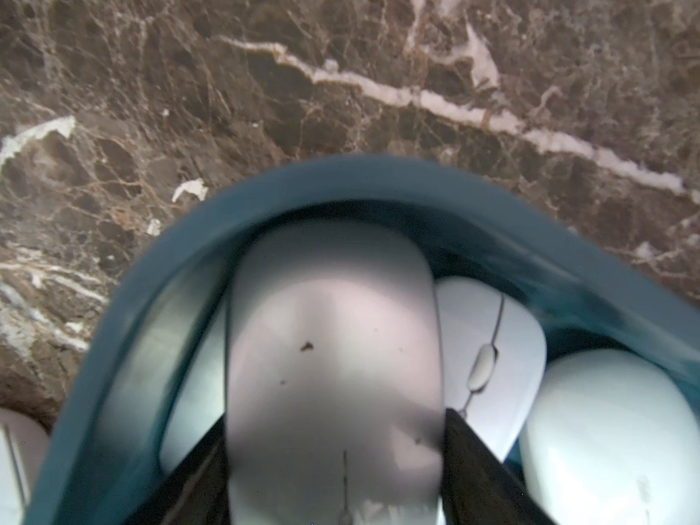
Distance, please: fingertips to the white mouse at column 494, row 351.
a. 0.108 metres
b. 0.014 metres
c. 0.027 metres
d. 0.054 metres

d.

